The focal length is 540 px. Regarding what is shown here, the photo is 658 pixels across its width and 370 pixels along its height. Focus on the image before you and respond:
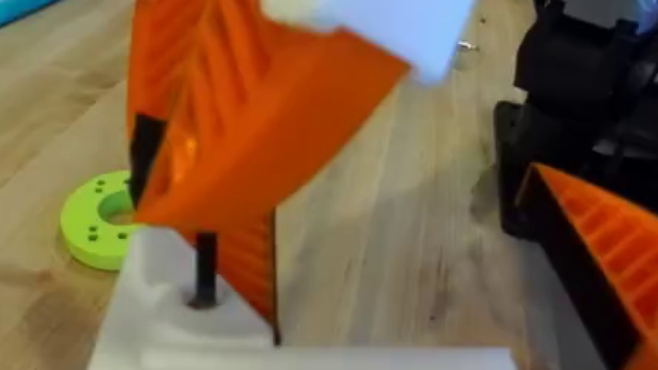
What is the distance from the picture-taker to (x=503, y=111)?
562mm

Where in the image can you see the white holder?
(171,335)

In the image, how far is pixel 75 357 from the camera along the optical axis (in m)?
0.30

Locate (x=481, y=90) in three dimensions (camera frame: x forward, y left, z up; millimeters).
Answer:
(612, -167, 105)

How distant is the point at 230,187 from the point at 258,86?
0.073 feet

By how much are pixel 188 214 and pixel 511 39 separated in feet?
2.33

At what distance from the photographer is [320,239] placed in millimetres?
401

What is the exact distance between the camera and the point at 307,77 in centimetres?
9.4

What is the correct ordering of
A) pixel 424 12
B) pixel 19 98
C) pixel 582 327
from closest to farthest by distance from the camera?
pixel 424 12 → pixel 582 327 → pixel 19 98

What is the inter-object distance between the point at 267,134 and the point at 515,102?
543mm

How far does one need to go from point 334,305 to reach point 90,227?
0.564 ft

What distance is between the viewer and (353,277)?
0.38 meters

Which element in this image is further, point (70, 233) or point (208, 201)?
point (70, 233)

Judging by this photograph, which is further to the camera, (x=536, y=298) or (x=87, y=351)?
(x=536, y=298)

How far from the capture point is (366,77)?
0.10 metres

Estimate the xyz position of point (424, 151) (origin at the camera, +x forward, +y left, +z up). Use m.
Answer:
(0.508, -0.087, 0.032)

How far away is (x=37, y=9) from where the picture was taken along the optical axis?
64.0 centimetres

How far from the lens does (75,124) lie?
467 mm
